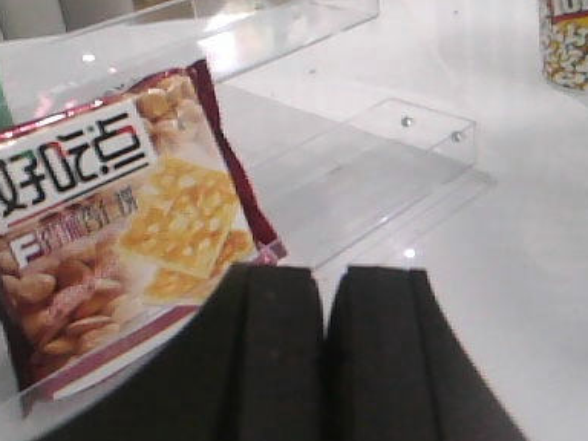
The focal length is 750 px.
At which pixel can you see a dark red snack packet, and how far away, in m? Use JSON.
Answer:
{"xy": [100, 230], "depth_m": 0.351}

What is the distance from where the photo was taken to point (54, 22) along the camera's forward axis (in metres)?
1.449

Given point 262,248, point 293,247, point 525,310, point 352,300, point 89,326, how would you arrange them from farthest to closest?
point 293,247
point 262,248
point 525,310
point 89,326
point 352,300

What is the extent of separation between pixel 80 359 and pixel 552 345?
217 mm

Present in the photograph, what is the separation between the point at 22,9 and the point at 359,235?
3.754 feet

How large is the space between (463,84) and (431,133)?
9.6 cm

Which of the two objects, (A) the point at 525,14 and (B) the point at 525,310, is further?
(A) the point at 525,14

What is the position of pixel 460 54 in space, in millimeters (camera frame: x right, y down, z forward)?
(156, -156, 689)

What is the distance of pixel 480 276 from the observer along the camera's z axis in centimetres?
40.8

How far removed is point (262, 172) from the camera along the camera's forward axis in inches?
21.44

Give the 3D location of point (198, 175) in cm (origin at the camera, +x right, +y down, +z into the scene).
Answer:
(-4.8, -2.3, 38.1)

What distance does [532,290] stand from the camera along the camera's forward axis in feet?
1.287

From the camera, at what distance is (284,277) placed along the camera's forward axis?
0.113 meters

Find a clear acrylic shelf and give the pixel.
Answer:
(374, 143)

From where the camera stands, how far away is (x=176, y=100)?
14.73 inches

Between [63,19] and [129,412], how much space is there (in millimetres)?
1516

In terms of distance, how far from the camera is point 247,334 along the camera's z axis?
0.318ft

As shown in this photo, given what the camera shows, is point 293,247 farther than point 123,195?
Yes

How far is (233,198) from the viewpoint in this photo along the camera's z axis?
1.293 feet
